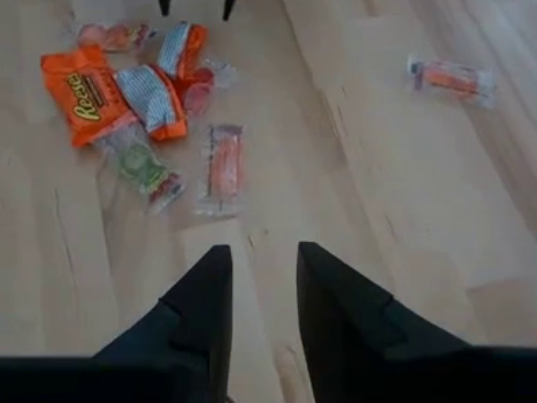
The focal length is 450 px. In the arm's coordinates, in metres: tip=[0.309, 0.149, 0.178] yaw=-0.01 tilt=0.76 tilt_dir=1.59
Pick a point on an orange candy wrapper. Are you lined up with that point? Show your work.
Orange candy wrapper: at (79, 79)
Going straight down, the gripper lands at: (234, 328)
Gap right in the image ≈ -0.118 m
Gap up in the image ≈ 0.182 m
Image right, in the arm's axes = (cos(yaw), sin(yaw)) = (cos(-0.01), sin(-0.01)) = (1.000, -0.010)
Image up, in the arm's axes = (-sin(yaw), cos(yaw)) = (0.010, 1.000)
Move = gap right · image right + gap up · image up = -0.118 · (1.000, -0.010) + 0.182 · (0.010, 1.000) = (-0.116, 0.183) m
Target = tip + move = (0.309, 0.149) + (-0.116, 0.183) = (0.193, 0.332) m
Distance to move = √((-0.116)² + 0.183²) = 0.217 m
Lined up (within 0.02 m)? 0.217 ≥ 0.02, so no
